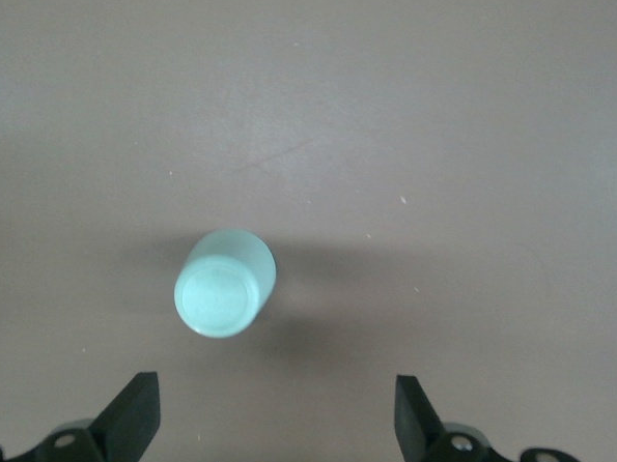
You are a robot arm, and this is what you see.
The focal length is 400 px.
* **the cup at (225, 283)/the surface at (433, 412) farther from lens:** the cup at (225, 283)
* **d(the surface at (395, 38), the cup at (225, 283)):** 9.3 inches
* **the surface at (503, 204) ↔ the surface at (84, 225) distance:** 14.1 inches
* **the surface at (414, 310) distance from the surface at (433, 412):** 9.5 inches
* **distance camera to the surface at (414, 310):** 14.0 inches
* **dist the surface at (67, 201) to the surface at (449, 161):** 12.7 inches
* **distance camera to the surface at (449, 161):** 13.4 inches
